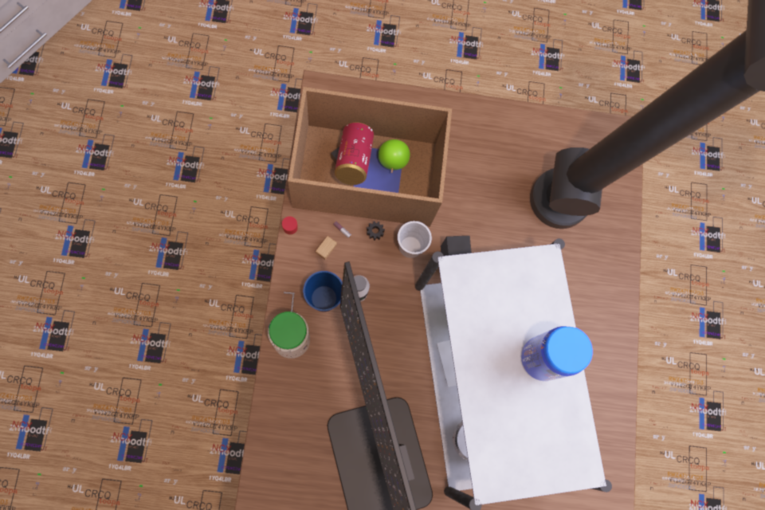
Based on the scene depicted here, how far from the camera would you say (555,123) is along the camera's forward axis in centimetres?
161.8

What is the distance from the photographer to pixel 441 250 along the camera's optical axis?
1.51 metres

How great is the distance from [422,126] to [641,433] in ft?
4.38

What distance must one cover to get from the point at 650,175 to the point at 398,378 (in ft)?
4.75

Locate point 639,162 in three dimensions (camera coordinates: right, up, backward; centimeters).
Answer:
(44.7, 16.0, -123.2)

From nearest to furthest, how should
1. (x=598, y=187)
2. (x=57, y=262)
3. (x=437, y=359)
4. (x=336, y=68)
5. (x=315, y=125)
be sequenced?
(x=598, y=187) < (x=437, y=359) < (x=315, y=125) < (x=57, y=262) < (x=336, y=68)

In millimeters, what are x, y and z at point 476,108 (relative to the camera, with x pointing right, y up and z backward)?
(213, 333, -1612)

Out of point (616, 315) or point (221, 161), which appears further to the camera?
point (221, 161)

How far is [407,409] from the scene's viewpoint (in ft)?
4.69

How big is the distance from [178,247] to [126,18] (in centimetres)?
84.4

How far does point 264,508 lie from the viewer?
137.4 centimetres

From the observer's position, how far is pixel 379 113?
4.810 ft

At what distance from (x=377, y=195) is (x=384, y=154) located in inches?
6.16

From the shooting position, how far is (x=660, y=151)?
117.9 centimetres

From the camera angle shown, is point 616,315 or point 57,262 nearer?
point 616,315

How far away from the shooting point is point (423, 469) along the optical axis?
1.40 meters

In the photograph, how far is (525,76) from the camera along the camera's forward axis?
2512 mm
